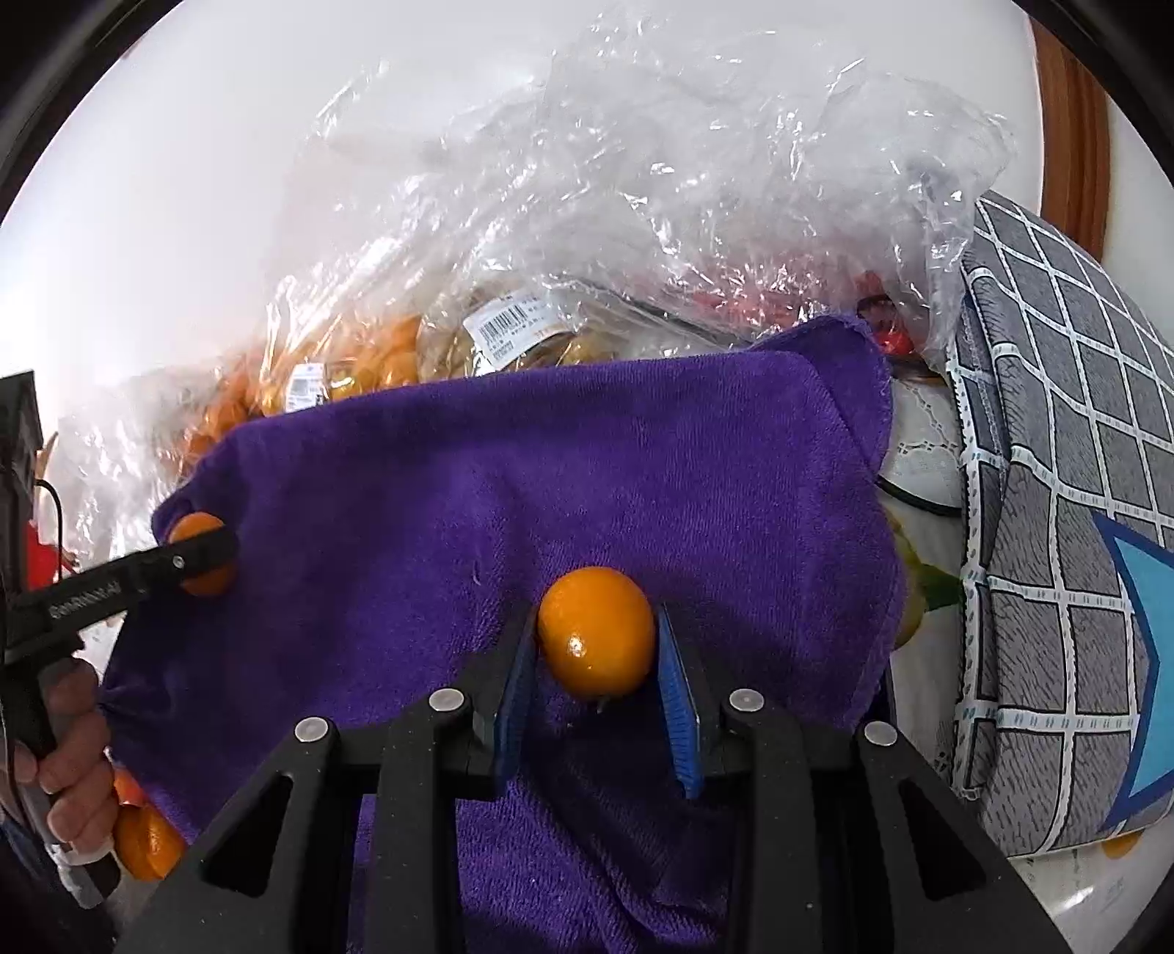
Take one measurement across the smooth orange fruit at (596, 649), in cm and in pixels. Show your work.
Physical size ~ 3.3 cm
Edges: (593, 566), (599, 698)
Apparent size = sqrt((599 - 593)**2 + (698 - 566)**2) = 132 px
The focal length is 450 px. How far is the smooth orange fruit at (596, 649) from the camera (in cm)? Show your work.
Distance = focal length * physical size / apparent size = 450 * 3.3 / 132 = 11.2 cm
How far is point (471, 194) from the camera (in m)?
0.22
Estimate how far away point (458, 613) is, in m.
0.15
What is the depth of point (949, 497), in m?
0.14
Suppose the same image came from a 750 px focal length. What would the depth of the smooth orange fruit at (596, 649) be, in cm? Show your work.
Distance = focal length * physical size / apparent size = 750 * 3.3 / 132 = 18.8 cm
